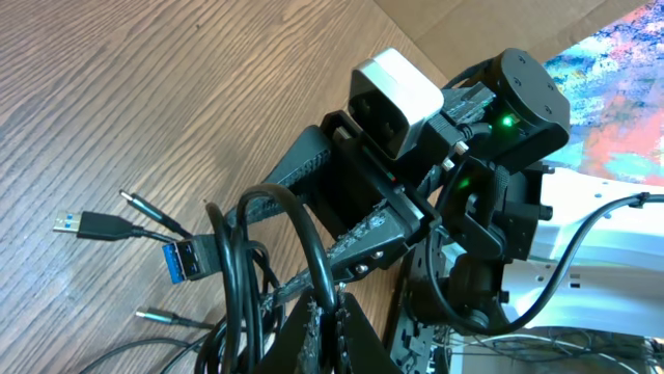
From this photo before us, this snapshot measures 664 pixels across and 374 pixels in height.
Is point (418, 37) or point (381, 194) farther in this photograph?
point (418, 37)

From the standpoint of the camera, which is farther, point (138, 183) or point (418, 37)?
point (418, 37)

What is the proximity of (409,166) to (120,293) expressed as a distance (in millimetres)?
293

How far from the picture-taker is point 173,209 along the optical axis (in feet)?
1.19

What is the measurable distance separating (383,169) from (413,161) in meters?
0.02

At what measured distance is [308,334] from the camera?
67 mm

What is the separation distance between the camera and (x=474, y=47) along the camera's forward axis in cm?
72.8

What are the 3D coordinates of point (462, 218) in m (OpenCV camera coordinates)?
(0.100, 0.024, 0.260)

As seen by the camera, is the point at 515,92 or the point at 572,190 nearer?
the point at 515,92

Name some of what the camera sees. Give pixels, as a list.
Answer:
- blue connector [182,259]

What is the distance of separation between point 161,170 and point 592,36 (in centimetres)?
79.6

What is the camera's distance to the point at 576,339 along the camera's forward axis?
3.703ft

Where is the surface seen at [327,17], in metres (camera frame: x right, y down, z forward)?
(-0.010, -0.313, 0.618)

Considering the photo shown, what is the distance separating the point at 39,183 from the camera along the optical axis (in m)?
0.30

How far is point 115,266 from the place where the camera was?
317mm

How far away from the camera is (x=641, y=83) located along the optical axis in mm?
684

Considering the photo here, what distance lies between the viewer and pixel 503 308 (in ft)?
1.16

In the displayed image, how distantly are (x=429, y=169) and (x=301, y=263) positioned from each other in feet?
0.93
